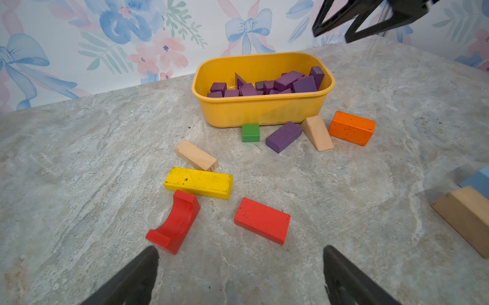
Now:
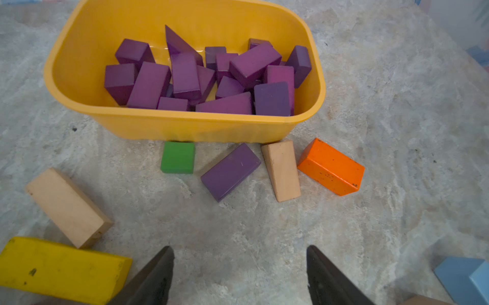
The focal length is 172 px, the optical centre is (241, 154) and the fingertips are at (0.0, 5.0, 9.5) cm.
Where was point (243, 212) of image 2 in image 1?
[296, 157]
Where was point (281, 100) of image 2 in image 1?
[310, 87]
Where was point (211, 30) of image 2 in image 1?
[258, 72]
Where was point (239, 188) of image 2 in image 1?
[290, 146]
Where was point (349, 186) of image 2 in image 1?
[367, 131]
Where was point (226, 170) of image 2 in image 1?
[281, 134]
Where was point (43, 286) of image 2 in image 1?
[192, 185]
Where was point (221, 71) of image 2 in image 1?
[269, 88]
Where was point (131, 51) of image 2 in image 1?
[218, 86]
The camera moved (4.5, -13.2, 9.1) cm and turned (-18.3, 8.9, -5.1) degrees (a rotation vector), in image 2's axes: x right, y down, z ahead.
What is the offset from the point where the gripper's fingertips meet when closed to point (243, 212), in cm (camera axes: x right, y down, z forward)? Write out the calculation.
Match in image 1: (296, 157)
Lens distortion: small
With the camera's turn undone = (296, 157) rotated by (18.3, -8.9, 5.1) degrees = (271, 105)
Shift in y = 105 - 212 = -107 px
Pixels from centre = 105 - 154 = -49 px
Depth = (focal length × move down - pixels from centre × move ahead) / shift = (172 × (-13.2) - (-49) × 9.1) / (-107) = (-2270.4 - (-445.9)) / (-107) = -1824.5 / (-107) = 17.1 cm
Right of the camera ≈ 0.2 cm
Down from the camera ≈ 5.4 cm
Offset = (right, down, depth) - fingertips = (0.2, 5.4, 17.1) - (0.0, 5.0, 9.5) = (0.2, 0.4, 7.6) cm
Would the fingertips close on that exact spot? no
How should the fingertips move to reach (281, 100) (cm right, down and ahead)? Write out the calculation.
Match in image 1: (310, 87)
Lens distortion: small
With the camera's turn undone = (310, 87) rotated by (18.3, -8.9, 5.1) degrees = (299, 25)
Shift in y = 25 - 100 = -75 px
Pixels from centre = 25 - 154 = -129 px
Depth = (focal length × move down - pixels from centre × move ahead) / shift = (172 × (-13.2) - (-129) × 9.1) / (-75) = (-2270.4 - (-1173.9)) / (-75) = -1096.5 / (-75) = 14.6 cm
Right of the camera ≈ 3.5 cm
Down from the camera ≈ -4.4 cm
Offset = (right, down, depth) - fingertips = (3.5, -4.4, 14.6) - (0.0, 5.0, 9.5) = (3.5, -9.4, 5.1) cm
Would the fingertips close on that exact spot? no
